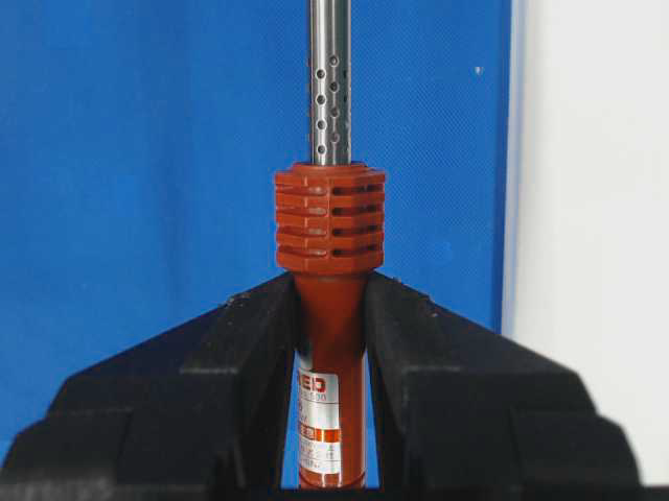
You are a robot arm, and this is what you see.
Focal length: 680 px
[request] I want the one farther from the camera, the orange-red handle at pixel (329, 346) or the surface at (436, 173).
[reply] surface at (436, 173)
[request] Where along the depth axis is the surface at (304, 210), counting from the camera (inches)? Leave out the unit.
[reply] 5.8
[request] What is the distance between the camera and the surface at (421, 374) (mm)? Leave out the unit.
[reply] 81
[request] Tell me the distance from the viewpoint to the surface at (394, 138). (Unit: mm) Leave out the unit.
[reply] 269
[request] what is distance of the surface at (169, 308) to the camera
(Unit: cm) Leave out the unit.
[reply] 26.6
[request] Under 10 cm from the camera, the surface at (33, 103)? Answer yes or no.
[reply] No
